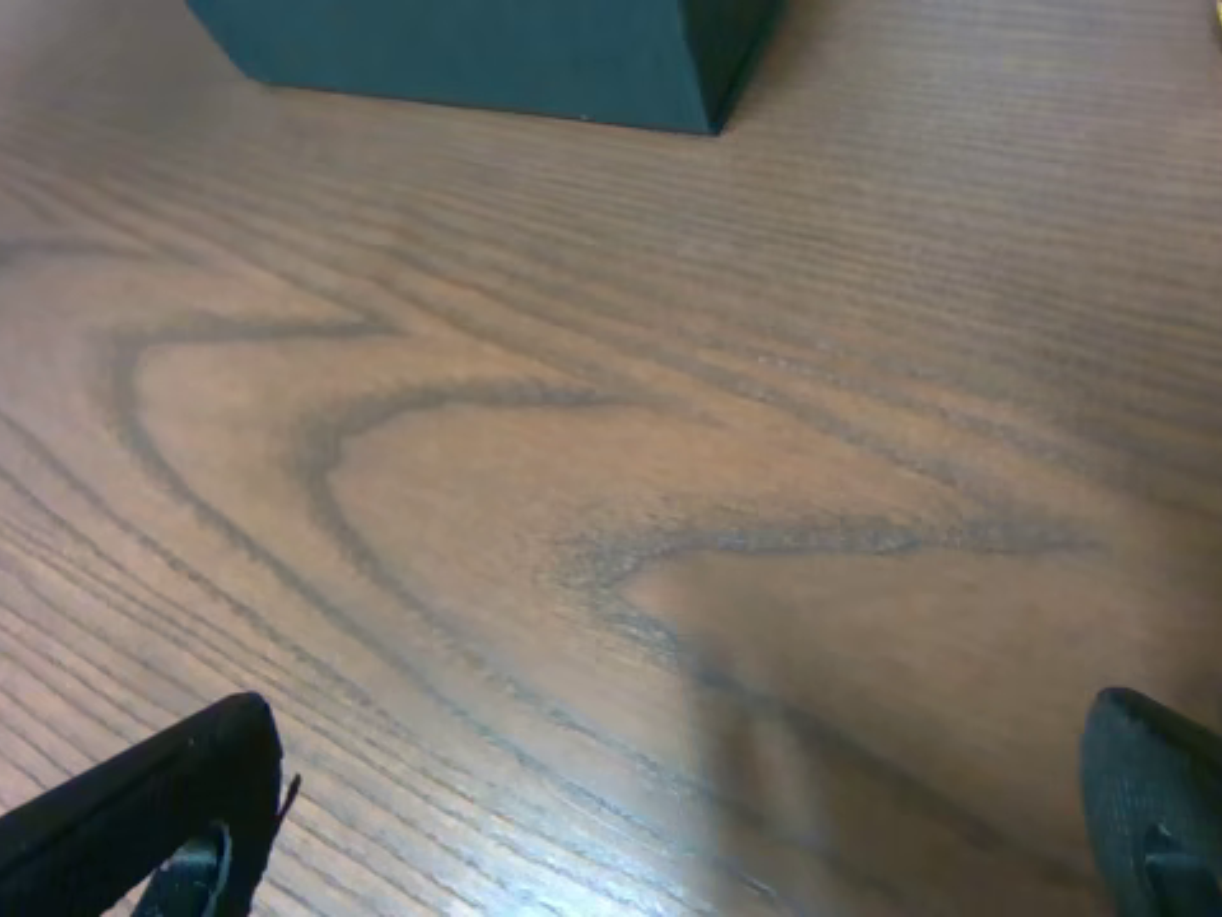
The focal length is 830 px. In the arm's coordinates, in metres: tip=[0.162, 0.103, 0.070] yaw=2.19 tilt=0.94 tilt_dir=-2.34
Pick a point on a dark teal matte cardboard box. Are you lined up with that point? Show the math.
Dark teal matte cardboard box: at (617, 62)
Spot straight below the gripper: (768, 819)
Offset right in the image ≈ -0.030 m
Offset up in the image ≈ 0.201 m
Image right, in the arm's axes = (cos(yaw), sin(yaw)) = (cos(2.19), sin(2.19)) = (-0.580, 0.814)
Image up, in the arm's axes = (-sin(yaw), cos(yaw)) = (-0.814, -0.580)
Move = offset right · image right + offset up · image up = -0.030 · (-0.580, 0.814) + 0.201 · (-0.814, -0.580) = (-0.146, -0.141) m
Target = tip + move = (0.162, 0.103) + (-0.146, -0.141) = (0.016, -0.038) m
Distance to move = √((-0.146)² + (-0.141)²) = 0.203 m
Lined up (within 0.02 m)? 0.203 ≥ 0.02, so no
